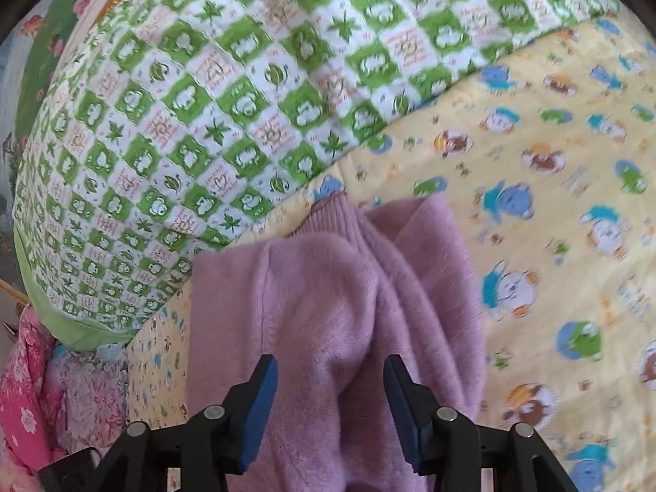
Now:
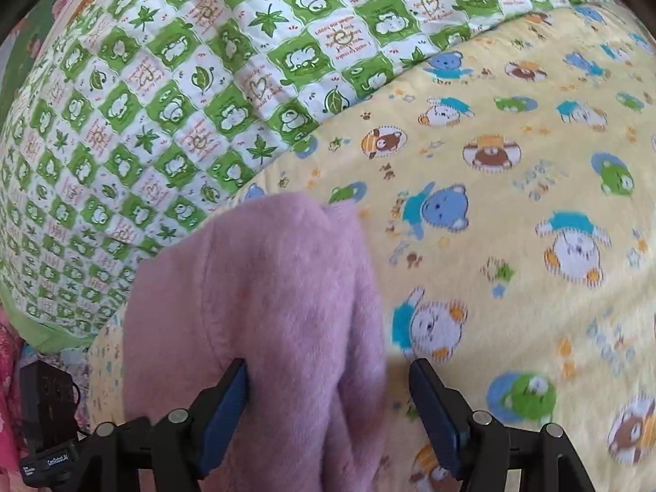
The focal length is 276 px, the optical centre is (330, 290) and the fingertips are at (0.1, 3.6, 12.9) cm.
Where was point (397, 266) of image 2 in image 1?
[484, 244]
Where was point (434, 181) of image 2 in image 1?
[504, 180]
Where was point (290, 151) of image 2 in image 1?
[363, 147]
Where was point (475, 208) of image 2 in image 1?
[536, 202]
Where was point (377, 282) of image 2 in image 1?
[469, 257]
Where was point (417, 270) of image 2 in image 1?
[499, 247]
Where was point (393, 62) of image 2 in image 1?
[452, 72]
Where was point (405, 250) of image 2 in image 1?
[489, 232]
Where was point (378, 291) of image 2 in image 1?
[471, 263]
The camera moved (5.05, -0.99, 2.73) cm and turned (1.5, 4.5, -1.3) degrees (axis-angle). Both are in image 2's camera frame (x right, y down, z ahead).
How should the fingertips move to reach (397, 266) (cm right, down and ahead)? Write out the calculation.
In image 1: (484, 244)
Lens distortion: too large to triangulate
Depth by eye ≈ 12.8 cm
Right of the camera = (x - centre x) · depth / focal length = (397 - 330) · 12.8 / 276 = 3.1 cm
Down from the camera = (y - centre y) · depth / focal length = (266 - 290) · 12.8 / 276 = -1.1 cm
Offset = (right, down, depth) - fingertips = (3.1, -1.1, 12.8) - (0.1, 3.6, 12.9) = (3.0, -4.7, -0.1) cm
Between the fingers? no
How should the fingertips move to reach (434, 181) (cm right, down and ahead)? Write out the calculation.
In image 1: (504, 180)
Lens distortion: too large to triangulate
Depth by eye ≈ 13.1 cm
Right of the camera ≈ 5.5 cm
Down from the camera ≈ -5.8 cm
Offset = (right, down, depth) - fingertips = (5.5, -5.8, 13.1) - (0.1, 3.6, 12.9) = (5.4, -9.4, 0.2) cm
Between the fingers? no
